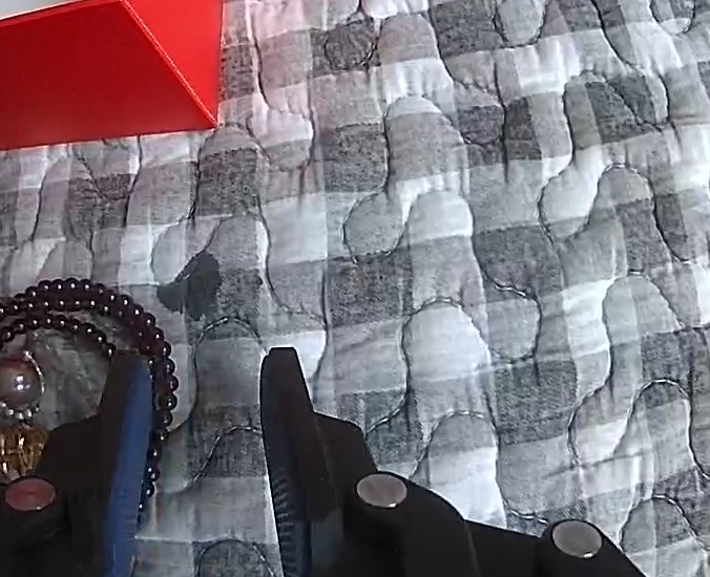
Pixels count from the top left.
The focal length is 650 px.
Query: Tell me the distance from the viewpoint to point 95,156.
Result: ~6.3 inches
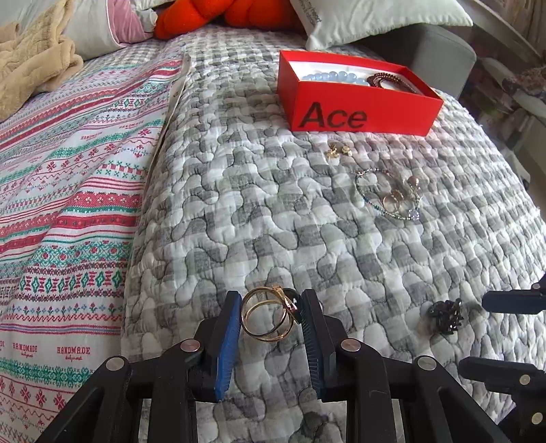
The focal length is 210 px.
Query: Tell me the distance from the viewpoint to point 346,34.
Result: ~15.2 inches
